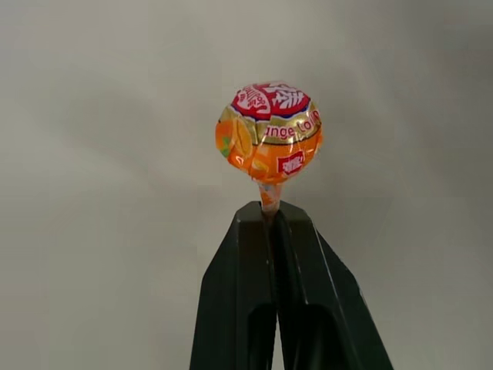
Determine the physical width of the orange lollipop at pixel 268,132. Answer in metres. Close to 0.027 m.
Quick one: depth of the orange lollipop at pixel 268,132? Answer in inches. I'd estimate 3.0 in.
